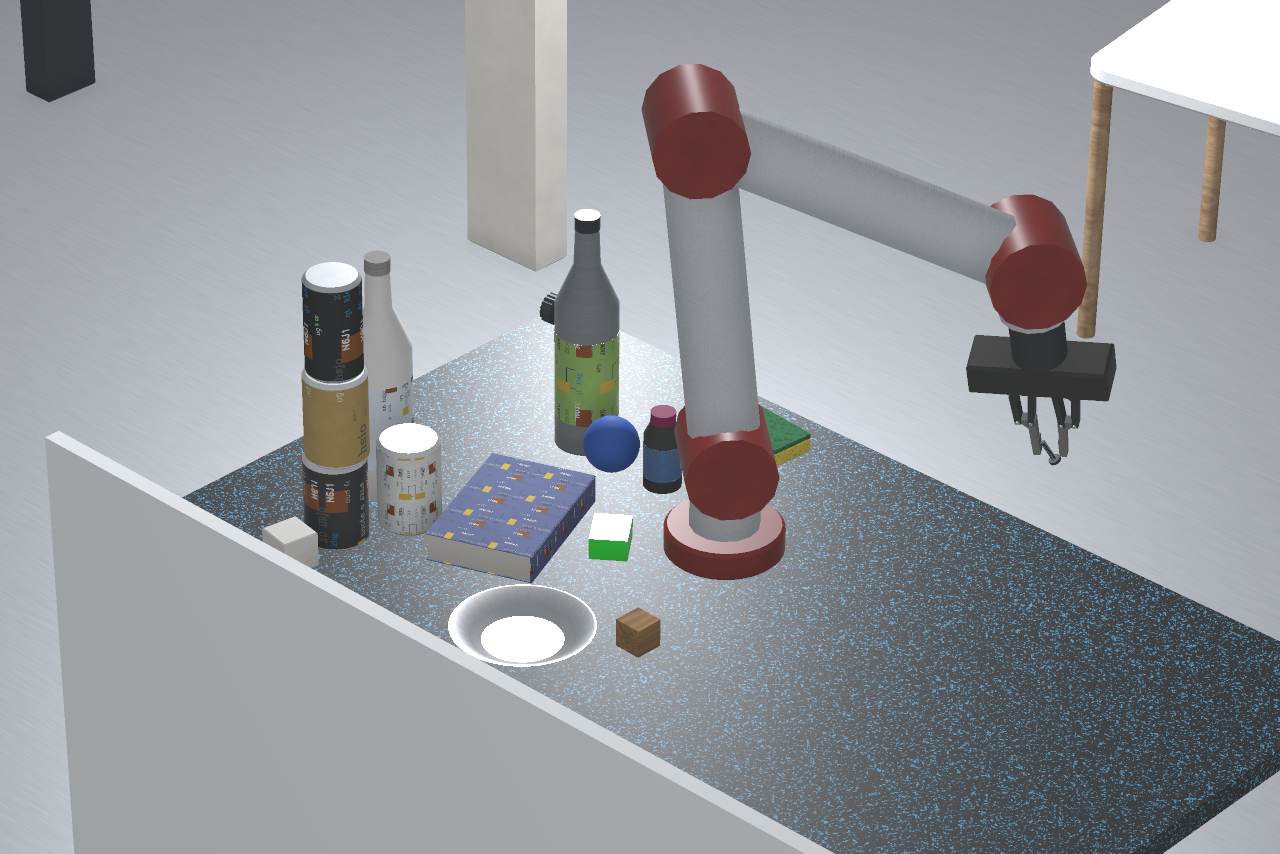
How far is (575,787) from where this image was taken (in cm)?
441.5

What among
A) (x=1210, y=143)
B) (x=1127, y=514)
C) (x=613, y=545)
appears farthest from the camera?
(x=1210, y=143)

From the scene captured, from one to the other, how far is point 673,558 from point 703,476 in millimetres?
128

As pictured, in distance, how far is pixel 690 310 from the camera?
4.76 metres

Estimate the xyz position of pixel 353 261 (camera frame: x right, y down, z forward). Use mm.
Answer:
(-447, -258, 6799)

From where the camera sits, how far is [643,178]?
7.05 meters

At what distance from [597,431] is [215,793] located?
615 millimetres

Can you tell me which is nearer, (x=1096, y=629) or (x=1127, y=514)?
(x=1096, y=629)

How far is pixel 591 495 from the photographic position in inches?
197.86

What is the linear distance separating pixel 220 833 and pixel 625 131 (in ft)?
8.24

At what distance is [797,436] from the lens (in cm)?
512.5

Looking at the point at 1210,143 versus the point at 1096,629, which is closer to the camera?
the point at 1096,629

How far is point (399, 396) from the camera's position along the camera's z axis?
195.90 inches

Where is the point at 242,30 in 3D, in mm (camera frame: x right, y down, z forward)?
(-685, -683, 7505)

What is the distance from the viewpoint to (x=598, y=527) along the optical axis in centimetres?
494.4

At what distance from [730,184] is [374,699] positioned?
66.6 cm

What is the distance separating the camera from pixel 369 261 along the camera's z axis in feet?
16.10
